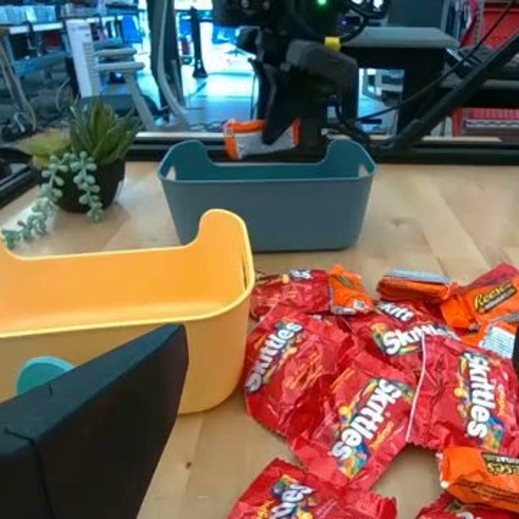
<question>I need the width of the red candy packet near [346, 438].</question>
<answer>About 6.1 cm</answer>
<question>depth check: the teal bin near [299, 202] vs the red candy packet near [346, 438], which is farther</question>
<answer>The teal bin</answer>
